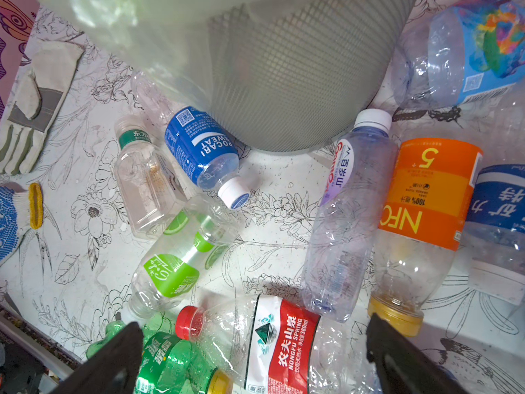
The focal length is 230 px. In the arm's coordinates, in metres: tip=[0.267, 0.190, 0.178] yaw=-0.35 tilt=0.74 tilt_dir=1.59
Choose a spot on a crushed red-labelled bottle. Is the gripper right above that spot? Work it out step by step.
Crushed red-labelled bottle: pixel (271, 343)
Where the gripper would land: (301, 293)
Gap right in the picture ≈ -0.032 m
Gap up in the picture ≈ -0.045 m
Picture right, in the arm's axes = (cos(yaw), sin(yaw)) = (cos(-0.35), sin(-0.35)) = (0.939, -0.343)
Picture up, in the arm's axes = (-sin(yaw), cos(yaw)) = (0.343, 0.939)
Move = gap right · picture right + gap up · picture up = -0.032 · (0.939, -0.343) + (-0.045) · (0.343, 0.939) = (-0.045, -0.031) m
Goal = tip + move = (0.267, 0.190) + (-0.045, -0.031) = (0.222, 0.159) m
Length of the move = √((-0.045)² + (-0.031)²) = 0.055 m
Lined up (within 0.02 m)? 0.055 ≥ 0.02, so no
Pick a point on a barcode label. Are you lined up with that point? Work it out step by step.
Barcode label: pixel (494, 92)
Where the gripper would land: (301, 293)
Gap right in the picture ≈ 0.173 m
Gap up in the picture ≈ 0.163 m
Picture right, in the arm's axes = (cos(yaw), sin(yaw)) = (cos(-0.35), sin(-0.35)) = (0.939, -0.343)
Picture up, in the arm's axes = (-sin(yaw), cos(yaw)) = (0.343, 0.939)
Move = gap right · picture right + gap up · picture up = 0.173 · (0.939, -0.343) + 0.163 · (0.343, 0.939) = (0.218, 0.094) m
Goal = tip + move = (0.267, 0.190) + (0.218, 0.094) = (0.485, 0.284) m
Length of the move = √(0.218² + 0.094²) = 0.237 m
Lined up (within 0.02 m)? 0.237 ≥ 0.02, so no
